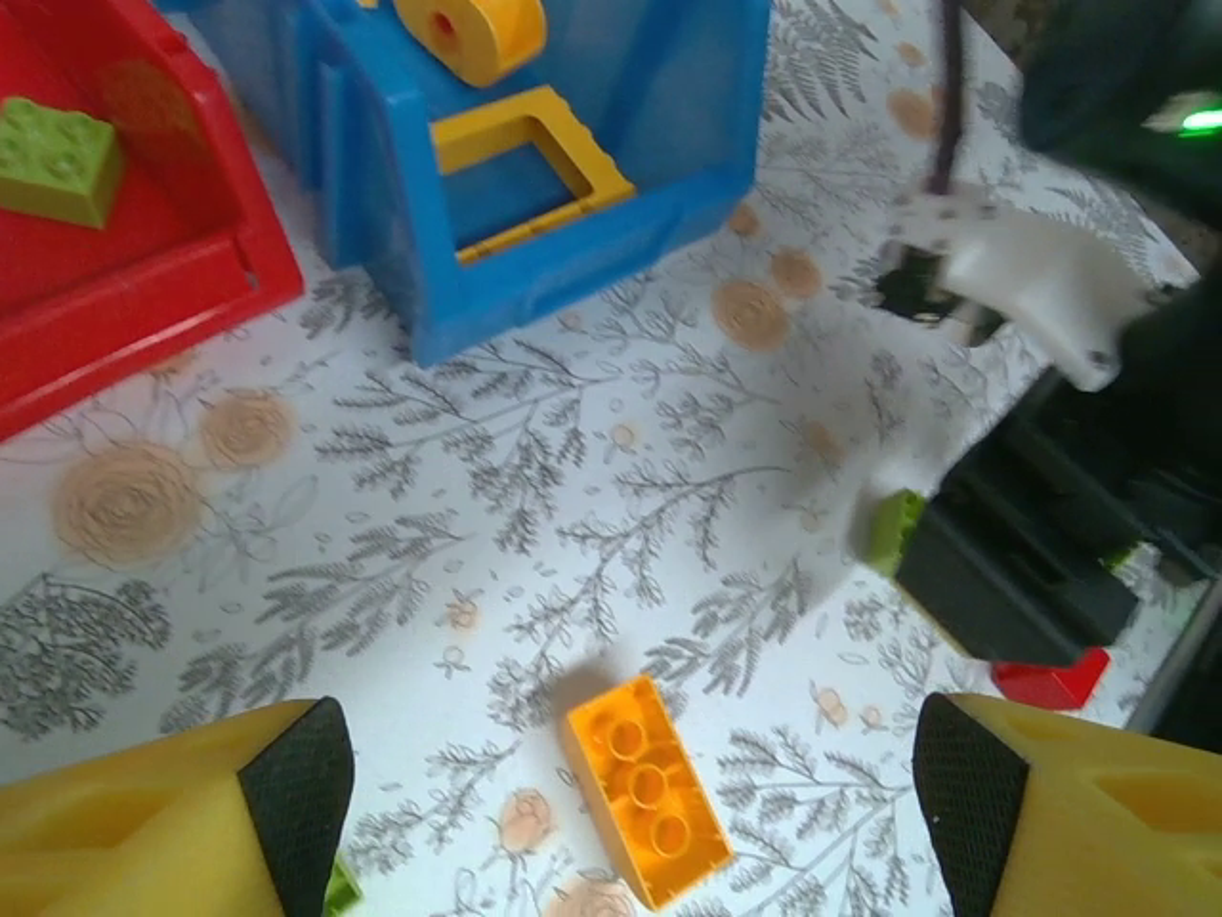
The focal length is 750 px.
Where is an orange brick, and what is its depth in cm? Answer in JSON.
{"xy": [652, 789], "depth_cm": 23.8}
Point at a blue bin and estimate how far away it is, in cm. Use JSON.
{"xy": [571, 251], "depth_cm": 26.1}
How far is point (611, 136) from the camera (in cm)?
33.1
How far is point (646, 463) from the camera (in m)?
0.30
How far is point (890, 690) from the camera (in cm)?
30.3
